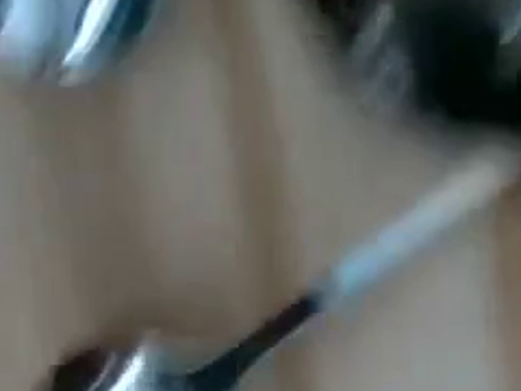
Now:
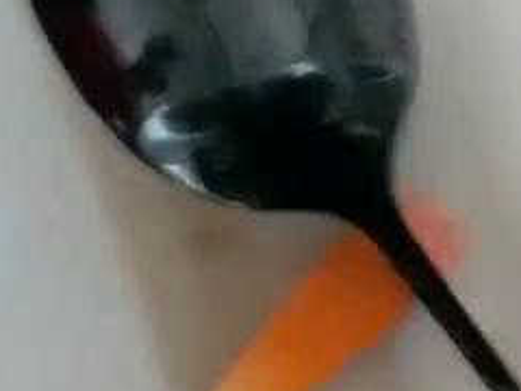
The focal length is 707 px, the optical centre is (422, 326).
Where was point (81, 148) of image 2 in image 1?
out of view
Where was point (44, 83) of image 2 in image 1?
out of view
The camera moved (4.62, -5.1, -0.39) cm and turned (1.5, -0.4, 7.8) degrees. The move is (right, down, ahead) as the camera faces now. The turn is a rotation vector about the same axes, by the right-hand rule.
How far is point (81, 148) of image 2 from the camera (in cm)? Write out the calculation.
Match in image 1: out of view, so can't triangulate
Depth ≈ 11.0 cm
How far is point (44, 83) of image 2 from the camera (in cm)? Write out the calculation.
Match in image 1: out of view, so can't triangulate
Depth ≈ 10.7 cm
